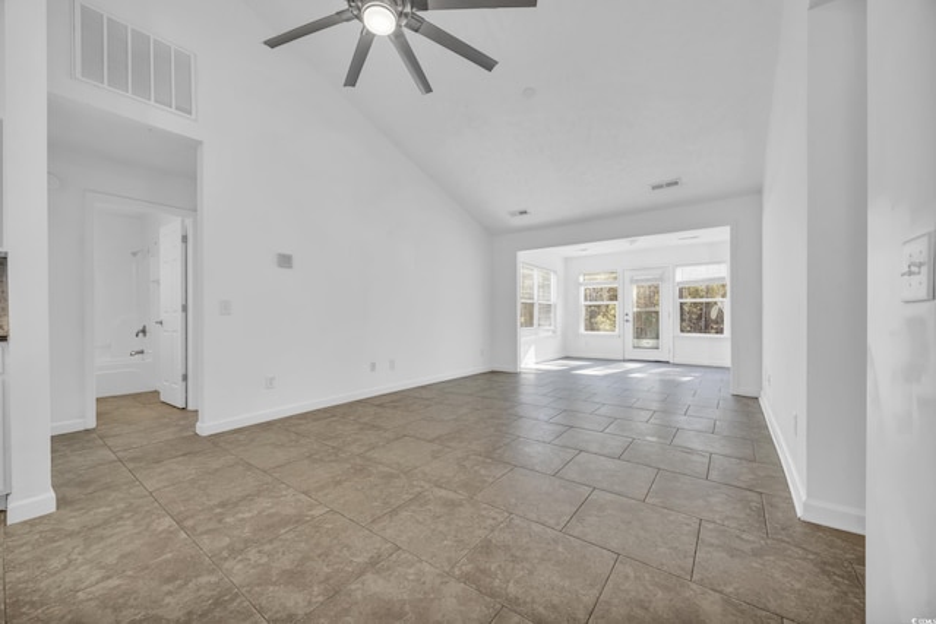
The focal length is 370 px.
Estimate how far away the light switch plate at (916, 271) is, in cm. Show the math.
Edge pixels: (918, 234), (918, 302)
Real span ≈ 13.0 cm
Span in the image = 302 - 234 = 68 px
Distance = focal length * real span / span in the image = 370 * 13.0 / 68 = 70.7 cm
